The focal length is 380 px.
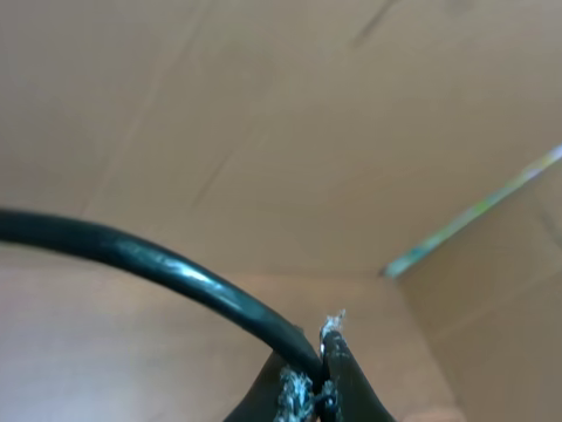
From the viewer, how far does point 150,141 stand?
1.630 ft

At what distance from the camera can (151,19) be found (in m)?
0.381

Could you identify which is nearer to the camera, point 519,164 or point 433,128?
point 433,128

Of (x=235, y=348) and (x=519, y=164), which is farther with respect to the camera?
(x=519, y=164)

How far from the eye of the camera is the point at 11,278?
57.3cm

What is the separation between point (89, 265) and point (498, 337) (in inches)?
36.36

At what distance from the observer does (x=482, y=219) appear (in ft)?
3.209

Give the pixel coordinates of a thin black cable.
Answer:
[118, 252]

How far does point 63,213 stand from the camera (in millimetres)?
551

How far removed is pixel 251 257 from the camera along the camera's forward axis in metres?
0.809

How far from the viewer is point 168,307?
67.7 cm

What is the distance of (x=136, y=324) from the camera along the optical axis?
63.0 cm

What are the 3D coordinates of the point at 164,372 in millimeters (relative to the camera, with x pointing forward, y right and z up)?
(604, -178, -249)

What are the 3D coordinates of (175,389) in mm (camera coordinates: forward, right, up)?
(596, -160, -273)

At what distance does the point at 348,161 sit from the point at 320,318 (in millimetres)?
398

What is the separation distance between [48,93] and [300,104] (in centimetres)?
28.7

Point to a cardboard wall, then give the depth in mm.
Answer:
[294,141], 572 mm

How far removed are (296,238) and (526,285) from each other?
1.905ft

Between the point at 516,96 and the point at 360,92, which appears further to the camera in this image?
the point at 516,96
